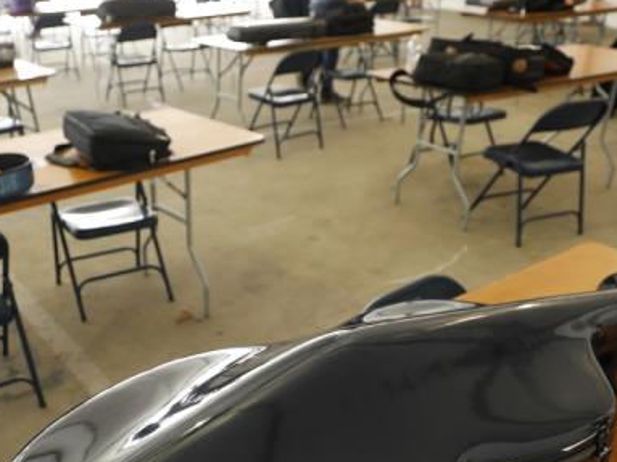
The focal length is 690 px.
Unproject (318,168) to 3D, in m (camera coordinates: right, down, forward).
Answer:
(0.04, -0.46, 5.62)

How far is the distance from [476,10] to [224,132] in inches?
211

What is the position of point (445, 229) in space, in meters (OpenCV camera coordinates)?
(0.81, 0.02, 4.46)

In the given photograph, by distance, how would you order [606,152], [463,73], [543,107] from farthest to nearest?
[543,107]
[606,152]
[463,73]

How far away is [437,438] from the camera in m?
0.83

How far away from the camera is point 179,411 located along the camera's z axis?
0.84 m

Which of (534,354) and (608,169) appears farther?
(608,169)

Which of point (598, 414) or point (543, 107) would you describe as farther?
point (543, 107)

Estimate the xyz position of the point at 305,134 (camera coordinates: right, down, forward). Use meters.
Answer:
(-0.07, -0.81, 6.31)

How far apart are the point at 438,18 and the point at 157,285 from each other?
9.99 meters

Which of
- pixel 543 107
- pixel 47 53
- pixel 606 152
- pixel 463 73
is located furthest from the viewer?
pixel 47 53

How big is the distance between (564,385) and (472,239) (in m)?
3.39

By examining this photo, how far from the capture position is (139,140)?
2839 millimetres

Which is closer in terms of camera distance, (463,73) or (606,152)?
(463,73)

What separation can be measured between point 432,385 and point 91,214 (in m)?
2.70

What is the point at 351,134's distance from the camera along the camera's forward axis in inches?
257

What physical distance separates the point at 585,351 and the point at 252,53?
506 centimetres

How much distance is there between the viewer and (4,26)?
12.3 meters

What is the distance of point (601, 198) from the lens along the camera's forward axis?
500 cm

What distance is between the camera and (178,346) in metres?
3.09

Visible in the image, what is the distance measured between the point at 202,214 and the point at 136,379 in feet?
12.3

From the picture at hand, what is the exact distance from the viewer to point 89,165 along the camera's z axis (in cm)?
285

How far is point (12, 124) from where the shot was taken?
4813 mm
